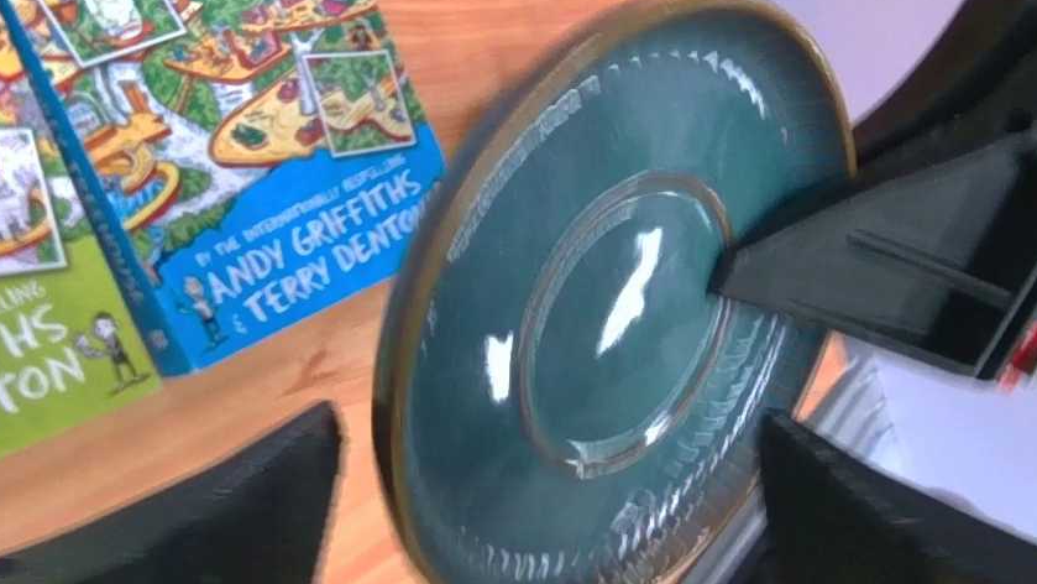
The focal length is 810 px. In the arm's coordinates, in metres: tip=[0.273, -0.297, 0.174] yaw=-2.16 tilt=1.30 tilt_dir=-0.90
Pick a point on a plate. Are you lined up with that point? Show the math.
Plate: at (603, 301)
Where the gripper would land if lowered vertically: (502, 433)
Offset right in the picture ≈ 0.016 m
Offset up in the picture ≈ 0.029 m
Picture right, in the arm's axes = (cos(yaw), sin(yaw)) = (cos(-2.16), sin(-2.16)) = (-0.556, -0.831)
Picture up, in the arm's axes = (-sin(yaw), cos(yaw)) = (0.831, -0.556)
Move = offset right × picture right + offset up × picture up = 0.016 × (-0.556, -0.831) + 0.029 × (0.831, -0.556) = (0.015, -0.029) m
Target = tip + move = (0.273, -0.297) + (0.015, -0.029) = (0.288, -0.326) m
Length of the move = √(0.015² + (-0.029)²) = 0.033 m
Lined up (within 0.02 m)? 0.033 ≥ 0.02, so no
